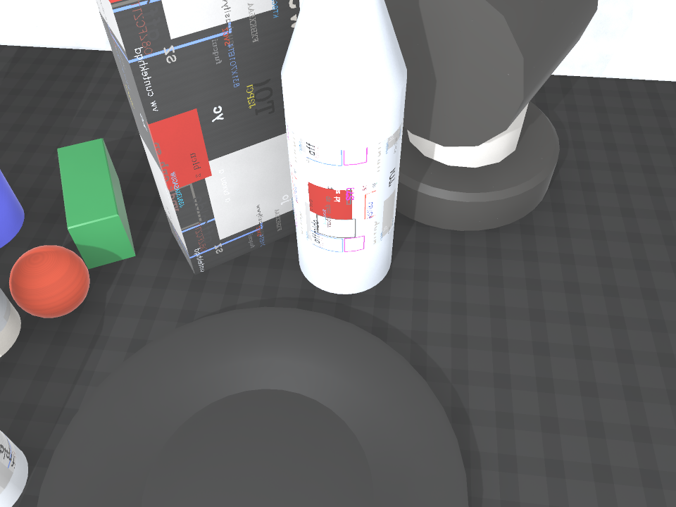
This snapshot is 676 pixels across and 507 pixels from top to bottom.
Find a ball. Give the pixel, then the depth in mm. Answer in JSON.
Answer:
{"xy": [49, 281], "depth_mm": 338}

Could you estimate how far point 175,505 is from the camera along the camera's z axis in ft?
0.954

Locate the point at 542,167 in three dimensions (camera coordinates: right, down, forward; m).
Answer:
(0.133, -0.056, 0.396)

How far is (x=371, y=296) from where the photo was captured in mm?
374

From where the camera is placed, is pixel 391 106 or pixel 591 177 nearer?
pixel 391 106

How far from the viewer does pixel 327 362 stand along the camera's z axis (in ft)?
1.085

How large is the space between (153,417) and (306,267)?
12.3cm

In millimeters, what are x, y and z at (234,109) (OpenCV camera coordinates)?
(-54, -75, 315)

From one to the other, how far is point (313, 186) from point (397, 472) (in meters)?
0.148

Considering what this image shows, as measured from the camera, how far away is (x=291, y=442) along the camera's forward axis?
1.017 feet

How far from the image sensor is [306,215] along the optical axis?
33.4cm

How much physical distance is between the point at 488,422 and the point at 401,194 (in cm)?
15.6

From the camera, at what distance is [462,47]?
31.5 cm

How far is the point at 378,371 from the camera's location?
0.322 metres

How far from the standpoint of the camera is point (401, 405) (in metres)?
0.311

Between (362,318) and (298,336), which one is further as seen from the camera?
(362,318)

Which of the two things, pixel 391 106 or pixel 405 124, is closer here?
pixel 391 106

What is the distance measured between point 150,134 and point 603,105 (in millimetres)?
369
